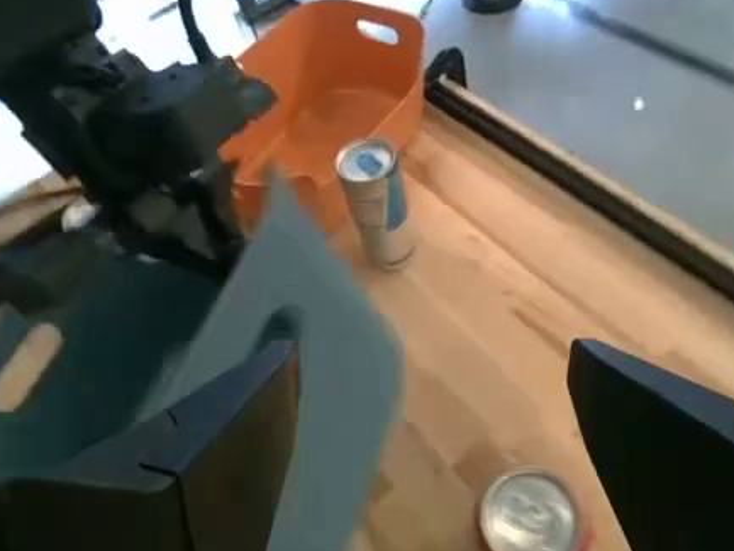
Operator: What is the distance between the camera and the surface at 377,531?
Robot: 42.7 centimeters.
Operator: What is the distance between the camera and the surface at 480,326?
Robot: 50.6 centimeters.
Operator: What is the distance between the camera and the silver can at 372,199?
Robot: 47.1 centimeters.
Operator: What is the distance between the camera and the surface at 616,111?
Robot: 176.5 centimeters.
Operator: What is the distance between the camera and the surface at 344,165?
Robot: 46.9 centimeters.
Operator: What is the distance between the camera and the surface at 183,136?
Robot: 25.1 centimeters.
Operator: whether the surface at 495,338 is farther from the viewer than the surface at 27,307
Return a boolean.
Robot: True
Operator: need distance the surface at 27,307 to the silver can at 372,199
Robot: 27.9 centimeters.
